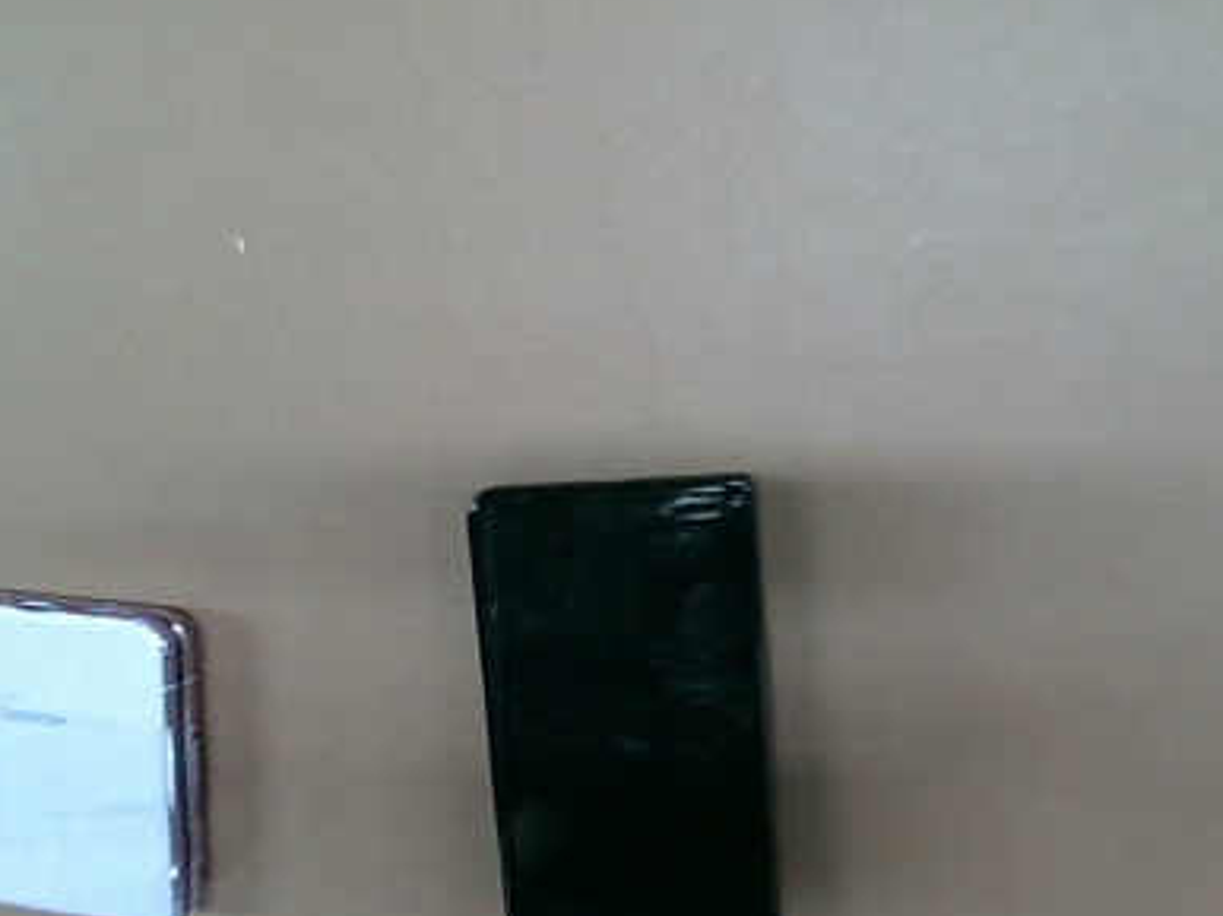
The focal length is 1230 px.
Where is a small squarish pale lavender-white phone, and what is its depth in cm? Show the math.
Pixel: (52, 759)
Edge pixels: (53, 597), (53, 914)
Size in the image = 914 - 597 = 317 px
True size ~ 8.8 cm
Depth = focal length * true size / size in the image = 1230 * 8.8 / 317 = 34.1 cm
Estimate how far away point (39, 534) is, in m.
0.327
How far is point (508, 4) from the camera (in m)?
0.287
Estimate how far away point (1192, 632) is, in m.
0.296
